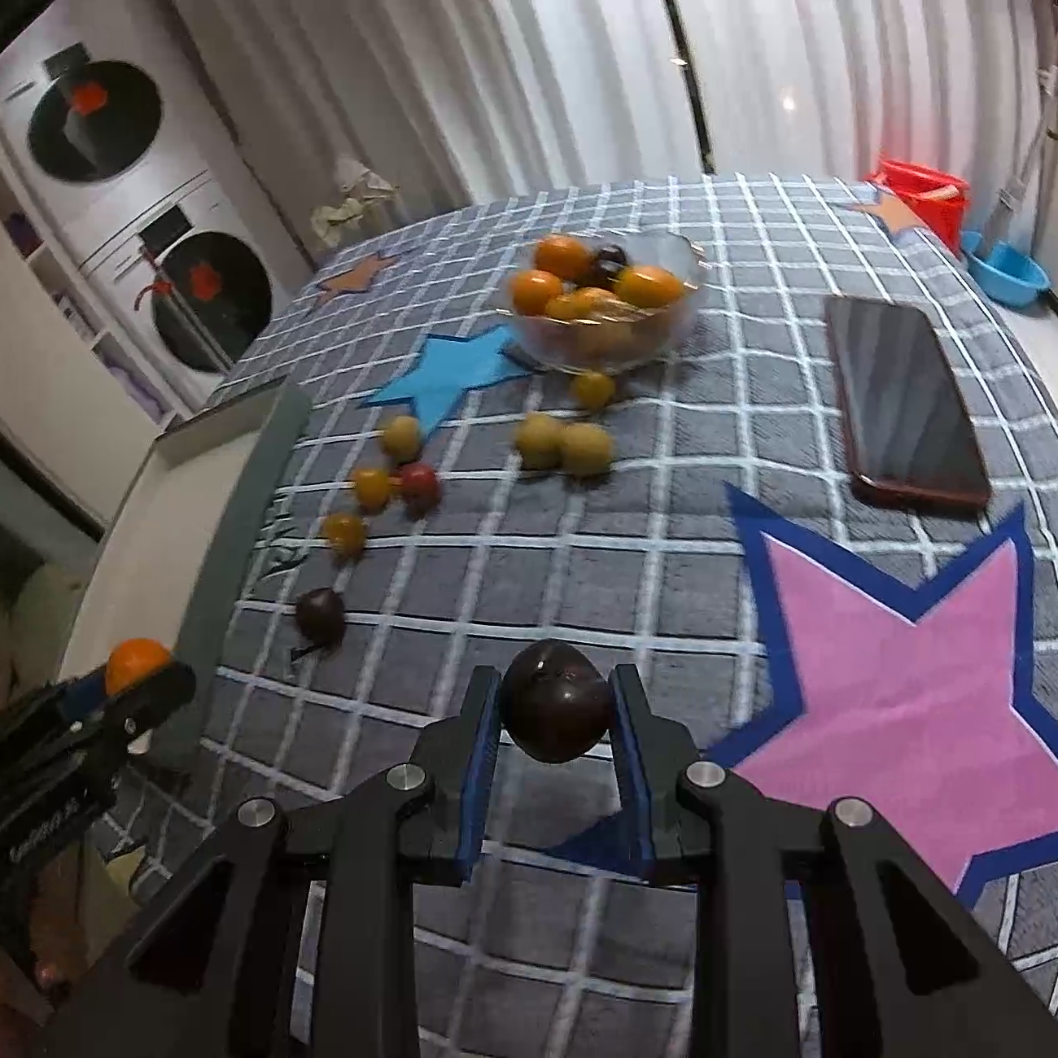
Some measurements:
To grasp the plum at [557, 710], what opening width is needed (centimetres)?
2.6 centimetres.

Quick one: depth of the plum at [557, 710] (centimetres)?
10.6 centimetres.

